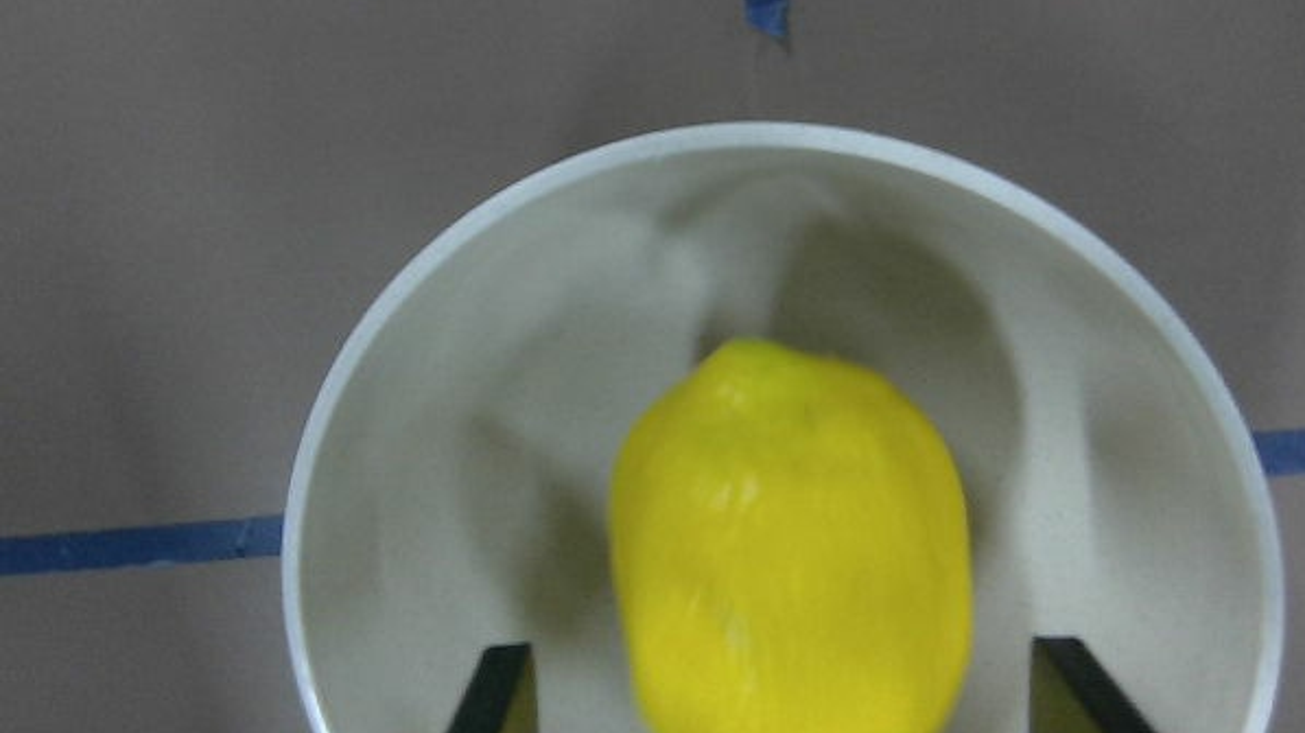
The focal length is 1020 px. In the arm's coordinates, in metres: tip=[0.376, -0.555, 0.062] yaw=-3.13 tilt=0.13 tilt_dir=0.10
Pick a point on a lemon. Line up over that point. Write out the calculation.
Lemon: at (792, 578)
Spot straight below the gripper: (781, 659)
Gap right in the picture ≈ 0.001 m
Gap up in the picture ≈ 0.014 m
Picture right, in the arm's axes = (cos(yaw), sin(yaw)) = (cos(-3.13), sin(-3.13)) = (-1.000, -0.012)
Picture up, in the arm's axes = (-sin(yaw), cos(yaw)) = (0.012, -1.000)
Move = gap right × picture right + gap up × picture up = 0.001 × (-1.000, -0.012) + 0.014 × (0.012, -1.000) = (-0.001, -0.014) m
New position = tip + move = (0.376, -0.555) + (-0.001, -0.014) = (0.375, -0.569) m
Distance to move = √((-0.001)² + (-0.014)²) = 0.014 m
Lined up before moving (within 0.02 m)? 0.014 < 0.02, so yes
